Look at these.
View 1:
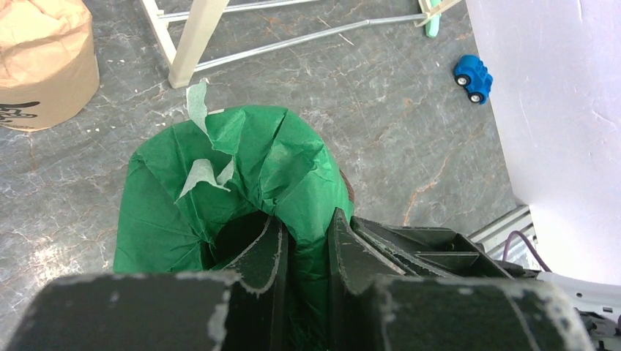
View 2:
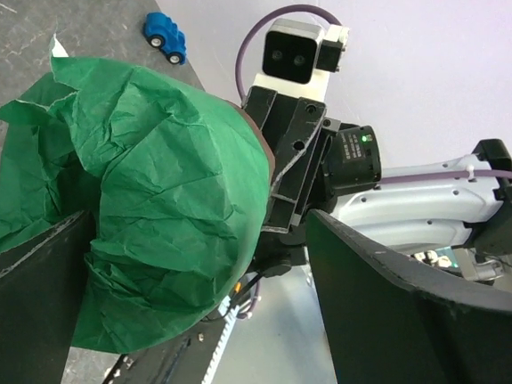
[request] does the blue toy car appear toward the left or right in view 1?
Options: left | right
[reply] right
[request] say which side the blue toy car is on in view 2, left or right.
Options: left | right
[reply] left
